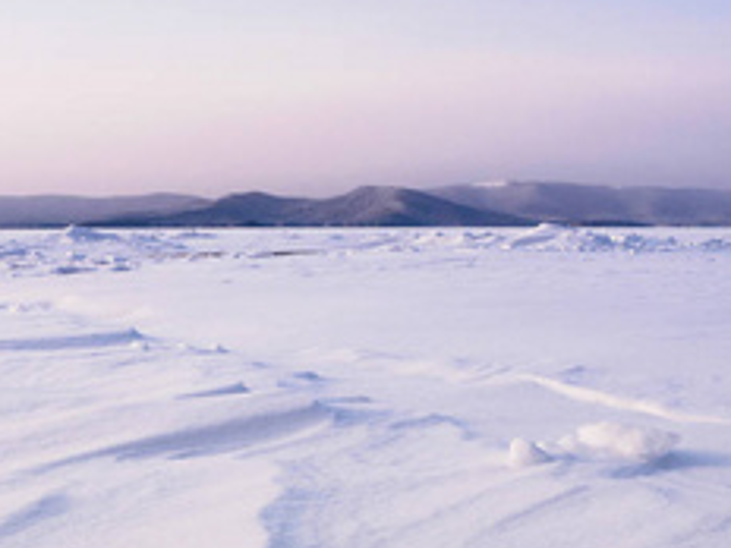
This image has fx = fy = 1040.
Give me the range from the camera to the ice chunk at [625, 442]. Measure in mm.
3588

